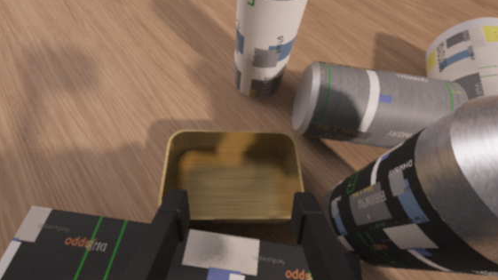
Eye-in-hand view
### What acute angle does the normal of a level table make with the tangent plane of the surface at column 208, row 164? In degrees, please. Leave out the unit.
90

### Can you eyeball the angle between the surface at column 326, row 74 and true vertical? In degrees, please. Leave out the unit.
88

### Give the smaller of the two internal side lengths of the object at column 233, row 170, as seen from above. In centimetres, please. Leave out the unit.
6.4

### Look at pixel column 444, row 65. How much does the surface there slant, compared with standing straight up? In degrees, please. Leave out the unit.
10

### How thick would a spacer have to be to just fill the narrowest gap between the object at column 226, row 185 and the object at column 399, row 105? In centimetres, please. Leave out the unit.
1.6

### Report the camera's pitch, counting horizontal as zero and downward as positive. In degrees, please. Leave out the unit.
60

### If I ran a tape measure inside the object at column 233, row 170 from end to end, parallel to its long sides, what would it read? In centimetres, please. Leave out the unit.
9.6

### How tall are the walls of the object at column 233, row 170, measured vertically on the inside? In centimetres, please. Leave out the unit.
3.4

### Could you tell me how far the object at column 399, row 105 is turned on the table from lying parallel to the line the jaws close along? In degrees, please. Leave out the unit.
7

